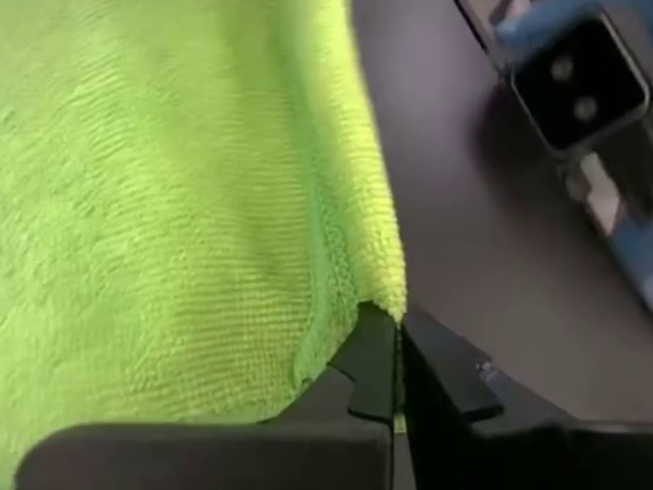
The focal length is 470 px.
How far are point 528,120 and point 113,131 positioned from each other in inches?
6.54

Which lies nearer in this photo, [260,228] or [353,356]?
[353,356]

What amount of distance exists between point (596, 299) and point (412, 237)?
97 mm

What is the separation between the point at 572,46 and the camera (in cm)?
18.1

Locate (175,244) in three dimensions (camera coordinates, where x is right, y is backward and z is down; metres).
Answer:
(-0.044, -0.140, 0.000)

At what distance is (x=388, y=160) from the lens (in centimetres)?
18.8

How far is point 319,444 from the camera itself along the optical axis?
3.4 cm

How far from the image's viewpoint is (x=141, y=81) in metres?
0.158

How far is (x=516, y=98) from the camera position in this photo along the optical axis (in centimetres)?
20.4

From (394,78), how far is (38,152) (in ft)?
0.458

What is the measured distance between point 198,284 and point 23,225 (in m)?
0.050

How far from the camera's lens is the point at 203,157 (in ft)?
0.505

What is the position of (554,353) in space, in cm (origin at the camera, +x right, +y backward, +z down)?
(9.3, -18.4, 4.4)

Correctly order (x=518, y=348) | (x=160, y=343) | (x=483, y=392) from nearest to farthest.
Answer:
(x=483, y=392) < (x=160, y=343) < (x=518, y=348)

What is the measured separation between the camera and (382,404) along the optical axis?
0.062 metres

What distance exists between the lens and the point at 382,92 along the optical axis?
200 millimetres

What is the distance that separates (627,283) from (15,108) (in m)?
0.256

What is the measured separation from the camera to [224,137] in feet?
0.518

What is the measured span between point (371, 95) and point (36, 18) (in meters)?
0.120

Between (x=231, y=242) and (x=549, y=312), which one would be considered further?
(x=549, y=312)

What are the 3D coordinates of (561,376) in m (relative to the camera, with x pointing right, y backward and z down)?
(0.095, -0.181, 0.053)

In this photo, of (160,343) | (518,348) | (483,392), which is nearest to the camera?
(483,392)

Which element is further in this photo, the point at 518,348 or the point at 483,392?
the point at 518,348
